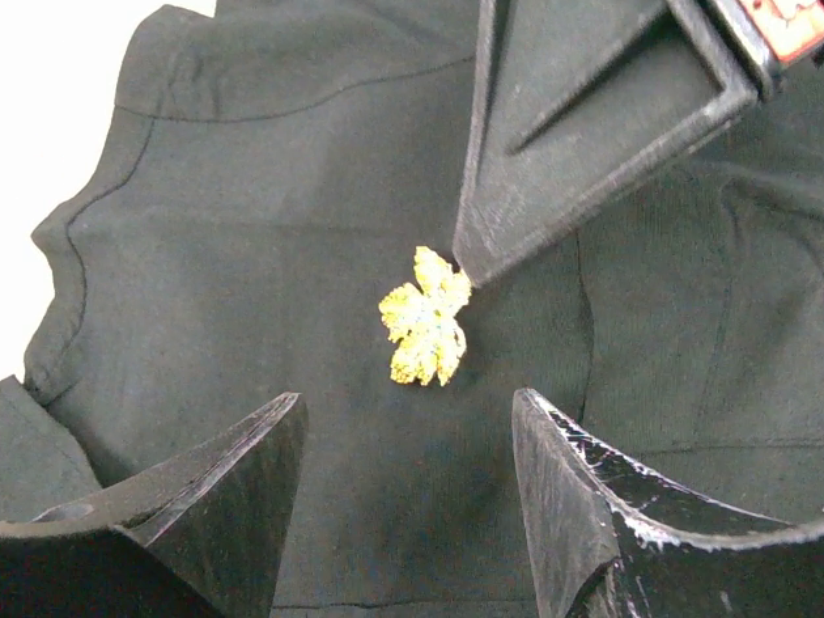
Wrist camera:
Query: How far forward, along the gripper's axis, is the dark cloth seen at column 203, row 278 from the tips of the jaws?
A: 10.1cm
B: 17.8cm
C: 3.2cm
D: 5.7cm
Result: D
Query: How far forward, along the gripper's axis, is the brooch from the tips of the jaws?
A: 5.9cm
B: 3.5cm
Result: B
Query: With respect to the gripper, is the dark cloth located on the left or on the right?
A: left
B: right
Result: A
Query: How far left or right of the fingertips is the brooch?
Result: right: 0.4cm
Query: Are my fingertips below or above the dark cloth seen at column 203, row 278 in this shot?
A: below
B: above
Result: A
